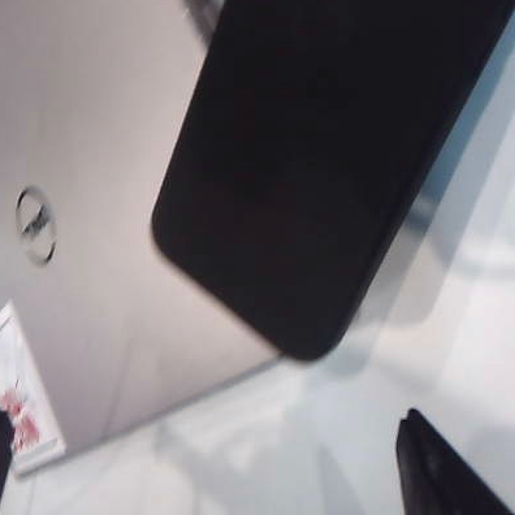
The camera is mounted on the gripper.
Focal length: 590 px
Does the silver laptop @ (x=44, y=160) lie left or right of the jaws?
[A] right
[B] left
B
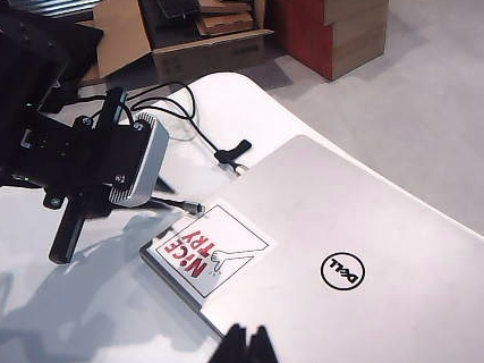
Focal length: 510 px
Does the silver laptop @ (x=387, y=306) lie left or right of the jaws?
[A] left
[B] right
B
